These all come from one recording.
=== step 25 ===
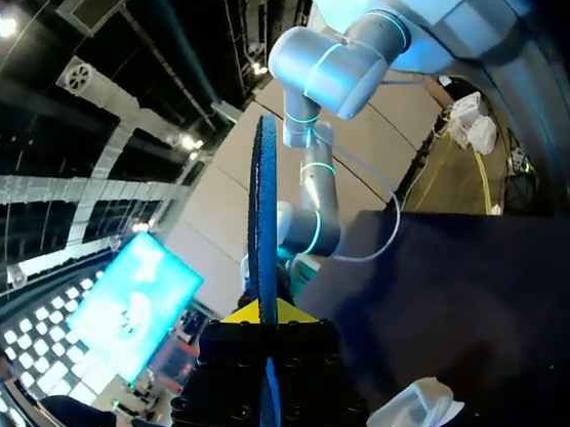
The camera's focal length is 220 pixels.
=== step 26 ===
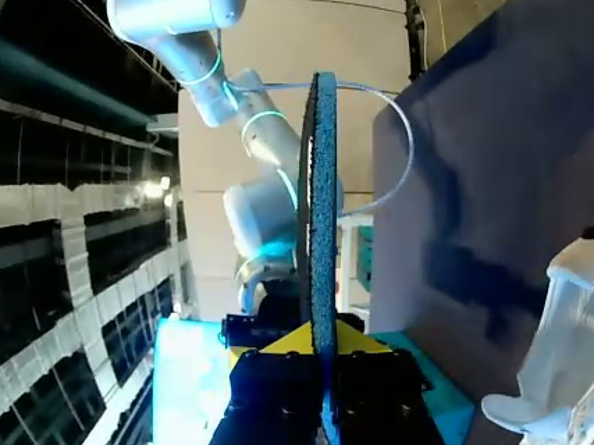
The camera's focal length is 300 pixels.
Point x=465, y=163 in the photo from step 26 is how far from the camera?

Roughly 0.44 m

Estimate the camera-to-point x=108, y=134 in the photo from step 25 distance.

Roughly 3.63 m

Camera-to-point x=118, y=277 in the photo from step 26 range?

Roughly 5.78 m

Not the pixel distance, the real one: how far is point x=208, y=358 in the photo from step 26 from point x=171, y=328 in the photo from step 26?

Roughly 0.27 m

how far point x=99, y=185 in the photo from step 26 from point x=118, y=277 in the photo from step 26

Roughly 2.08 m

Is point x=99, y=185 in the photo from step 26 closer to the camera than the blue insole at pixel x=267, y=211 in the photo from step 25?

No

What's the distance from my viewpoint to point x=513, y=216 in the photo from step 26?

Roughly 0.32 m

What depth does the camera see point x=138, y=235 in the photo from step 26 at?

Roughly 6.75 m

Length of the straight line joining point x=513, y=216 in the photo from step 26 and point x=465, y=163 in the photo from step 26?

Roughly 0.15 m

